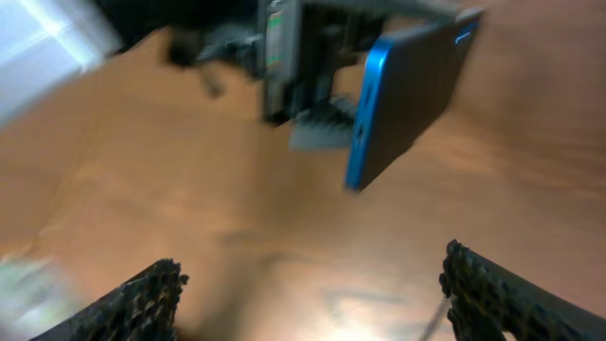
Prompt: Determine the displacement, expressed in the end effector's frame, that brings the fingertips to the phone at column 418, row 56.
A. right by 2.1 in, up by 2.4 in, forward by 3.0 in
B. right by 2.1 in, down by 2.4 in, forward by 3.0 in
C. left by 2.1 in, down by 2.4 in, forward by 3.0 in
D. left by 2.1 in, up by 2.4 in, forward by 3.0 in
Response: A

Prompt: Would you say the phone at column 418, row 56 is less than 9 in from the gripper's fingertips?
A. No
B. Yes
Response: B

